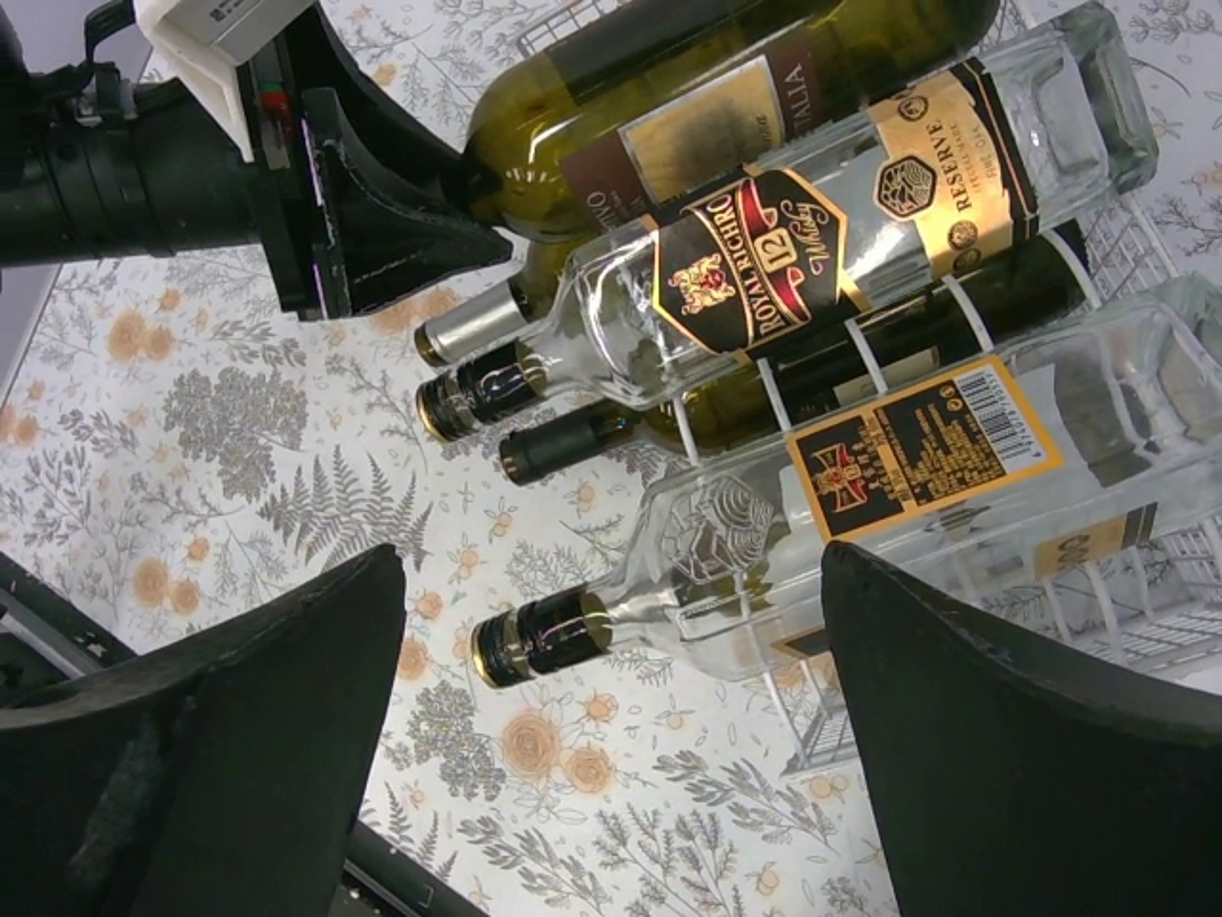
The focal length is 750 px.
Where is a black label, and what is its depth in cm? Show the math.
Position in the image: (749, 258)
Edge pixels: (655, 292), (845, 233)
Span in the image = √((845 − 655)² + (292 − 233)²) = 199 px
Actual span ≈ 6.8 cm
Depth = focal length × actual span ÷ span in the image = 750 × 6.8 ÷ 199 = 25.6 cm
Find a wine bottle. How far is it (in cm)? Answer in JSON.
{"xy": [669, 94], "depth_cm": 28.1}
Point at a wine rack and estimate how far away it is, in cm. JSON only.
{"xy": [1138, 610], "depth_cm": 37.7}
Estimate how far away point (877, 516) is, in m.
0.23
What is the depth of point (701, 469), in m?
0.27
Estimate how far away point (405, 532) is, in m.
0.53
